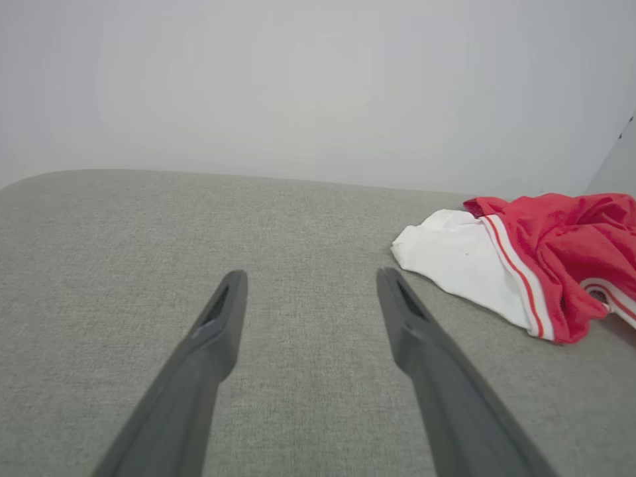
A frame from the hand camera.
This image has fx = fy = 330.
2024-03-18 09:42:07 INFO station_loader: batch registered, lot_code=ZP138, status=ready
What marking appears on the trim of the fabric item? A red stripe on a white band
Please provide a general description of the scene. A piece of red and white fabric lies crumpled on the right side of a flat grey surface, with a pale wall behind it. Two dark gripper fingers extend into view from the bottom, and the surface between them is empty.
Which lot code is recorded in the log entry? ZP138
Which has more distance from the camera: the garment at (587, 264) or the point at (252, 19)? point at (252, 19)
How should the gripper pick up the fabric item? Pinch a raised fold gently and lift slowly so that the cloth does not snag or slip.
